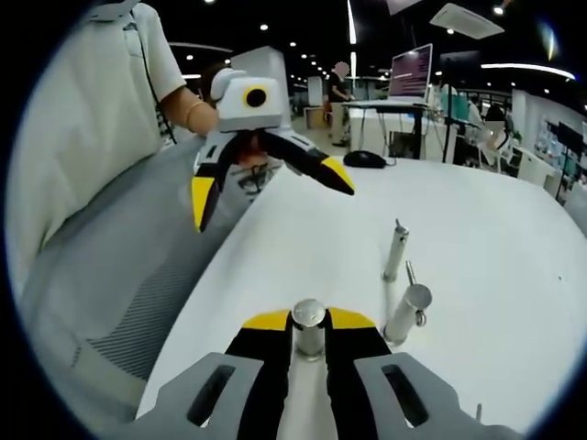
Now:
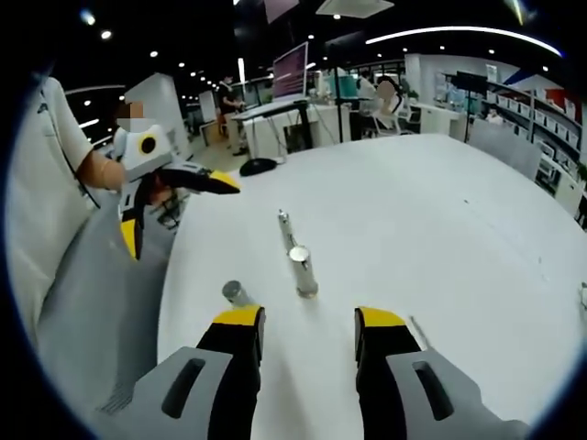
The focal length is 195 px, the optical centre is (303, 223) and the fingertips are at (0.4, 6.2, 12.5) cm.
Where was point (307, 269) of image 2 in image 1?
[422, 322]
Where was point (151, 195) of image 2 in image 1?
[241, 155]
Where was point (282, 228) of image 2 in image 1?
[394, 246]
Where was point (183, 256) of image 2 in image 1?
[255, 226]
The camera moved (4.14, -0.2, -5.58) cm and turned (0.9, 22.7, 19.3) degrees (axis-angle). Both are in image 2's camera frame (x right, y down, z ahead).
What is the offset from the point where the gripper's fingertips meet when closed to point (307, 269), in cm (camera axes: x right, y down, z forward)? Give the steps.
In image 1: (422, 322)
Lens distortion: too large to triangulate
Depth ≈ 17.8 cm
Right of the camera = (x - centre x) · depth / focal length = (307 - 303) · 17.8 / 195 = 0.4 cm
Down from the camera = (y - centre y) · depth / focal length = (269 - 223) · 17.8 / 195 = 4.2 cm
Offset = (right, down, depth) - fingertips = (0.4, 4.2, 17.8) - (0.4, 6.2, 12.5) = (0.0, -2.0, 5.3) cm
If I closed now, would that point be between the fingertips? no
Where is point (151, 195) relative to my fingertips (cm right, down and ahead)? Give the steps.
In image 1: (241, 155)
Lens distortion: too large to triangulate
Depth ≈ 21.6 cm
Right of the camera ≈ -21.9 cm
Down from the camera ≈ -4.0 cm
Offset = (right, down, depth) - fingertips = (-21.9, -4.0, 21.6) - (0.4, 6.2, 12.5) = (-22.3, -10.2, 9.1) cm
If I closed now, would that point be between the fingertips? no
